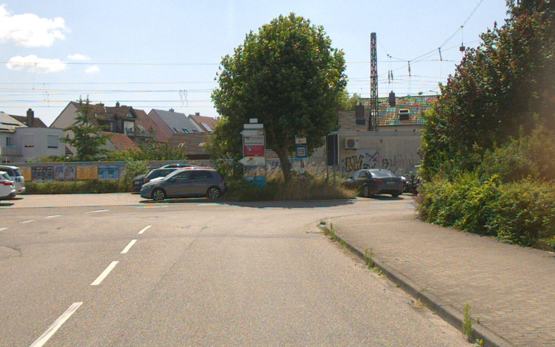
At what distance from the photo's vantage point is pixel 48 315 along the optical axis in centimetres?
831

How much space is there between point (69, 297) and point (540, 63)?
48.1 ft

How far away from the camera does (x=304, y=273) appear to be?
1142 centimetres

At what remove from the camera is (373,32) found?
2537 inches

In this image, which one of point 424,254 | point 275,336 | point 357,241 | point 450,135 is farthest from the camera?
point 450,135

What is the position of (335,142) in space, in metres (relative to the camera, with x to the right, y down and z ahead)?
(2.98, -1.50, 38.68)

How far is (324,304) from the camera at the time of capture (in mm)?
8928

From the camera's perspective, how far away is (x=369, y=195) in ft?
127

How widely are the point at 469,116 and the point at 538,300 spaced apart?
489 inches

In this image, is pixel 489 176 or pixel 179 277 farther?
pixel 489 176

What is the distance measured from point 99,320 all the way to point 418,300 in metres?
3.75

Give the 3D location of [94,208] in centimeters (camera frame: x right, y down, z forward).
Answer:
(-794, 144, 3242)

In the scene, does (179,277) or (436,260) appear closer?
(179,277)

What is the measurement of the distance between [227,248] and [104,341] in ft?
27.5

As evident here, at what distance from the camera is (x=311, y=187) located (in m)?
38.0

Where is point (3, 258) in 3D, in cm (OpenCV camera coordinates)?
(-554, 164, 1510)

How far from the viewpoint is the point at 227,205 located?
3365 cm

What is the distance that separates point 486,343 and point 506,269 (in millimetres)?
4010

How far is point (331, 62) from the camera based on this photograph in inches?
1578

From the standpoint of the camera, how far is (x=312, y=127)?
37.3 meters

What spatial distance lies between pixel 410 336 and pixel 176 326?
227 centimetres

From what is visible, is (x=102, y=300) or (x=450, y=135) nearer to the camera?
(x=102, y=300)

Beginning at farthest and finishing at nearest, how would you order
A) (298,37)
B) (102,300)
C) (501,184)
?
(298,37) → (501,184) → (102,300)
